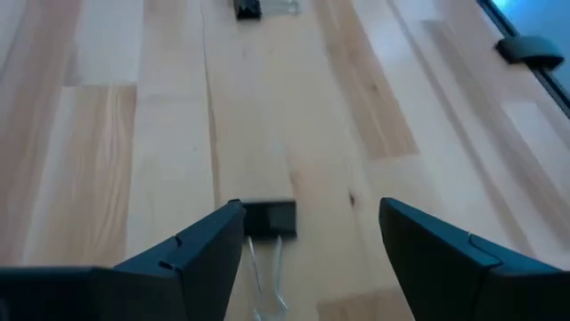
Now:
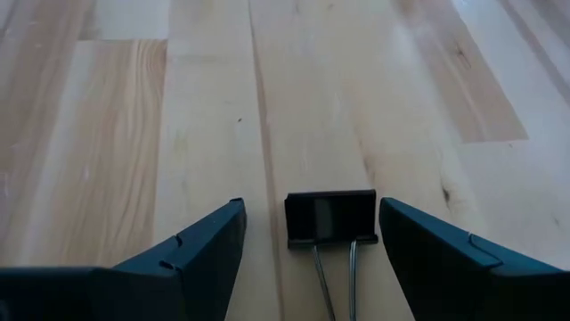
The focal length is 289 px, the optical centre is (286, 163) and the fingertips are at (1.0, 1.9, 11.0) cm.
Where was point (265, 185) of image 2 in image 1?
[213, 197]
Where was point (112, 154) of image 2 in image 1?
[94, 178]
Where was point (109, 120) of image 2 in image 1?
[91, 151]
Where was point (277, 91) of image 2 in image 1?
[225, 124]
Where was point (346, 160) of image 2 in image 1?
[275, 176]
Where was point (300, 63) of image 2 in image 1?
[244, 101]
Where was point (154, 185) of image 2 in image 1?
[127, 201]
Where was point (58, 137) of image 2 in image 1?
[49, 166]
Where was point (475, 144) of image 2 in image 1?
[379, 159]
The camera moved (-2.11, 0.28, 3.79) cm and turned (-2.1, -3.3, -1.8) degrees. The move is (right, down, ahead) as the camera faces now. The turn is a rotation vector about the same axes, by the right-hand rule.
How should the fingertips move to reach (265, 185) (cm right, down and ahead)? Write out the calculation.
In image 1: (213, 197)
Lens distortion: small
Without the rotation = (213, 197) rotated by (2.1, 3.3, 1.8) degrees = (230, 184)
Parallax in x = 230 - 265 = -35 px
Pixels from centre = 230 - 286 = -56 px
Depth = (focal length * move right - pixels from centre * move ahead) / parallax = (289 * (-2.11) - (-56) * 3.79) / (-35) = (-609.79 - (-212.24)) / (-35) = -397.55 / (-35) = 11.4 cm
Right of the camera = (x - centre x) * depth / focal length = (265 - 286) * 11.4 / 289 = -0.8 cm
Down from the camera = (y - centre y) * depth / focal length = (185 - 163) * 11.4 / 289 = 0.9 cm
Offset = (right, down, depth) - fingertips = (-0.8, 0.9, 11.4) - (1.0, 1.9, 11.0) = (-1.8, -1.0, 0.4) cm
Between the fingers? maybe
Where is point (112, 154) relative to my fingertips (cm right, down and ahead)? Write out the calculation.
In image 1: (94, 178)
Lens distortion: small
Without the rotation = (94, 178) rotated by (2.1, 3.3, 1.8) degrees = (117, 161)
Parallax in y = 161 - 154 = 7 px, too small to triangulate
Estimated depth: about 11.0 cm
Right of the camera = (x - centre x) * depth / focal length = (112 - 286) * 11.0 / 289 = -6.6 cm
Down from the camera = (y - centre y) * depth / focal length = (154 - 163) * 11.0 / 289 = -0.3 cm
Offset = (right, down, depth) - fingertips = (-6.6, -0.3, 11.0) - (1.0, 1.9, 11.0) = (-7.6, -2.2, 0.0) cm
Between the fingers? no
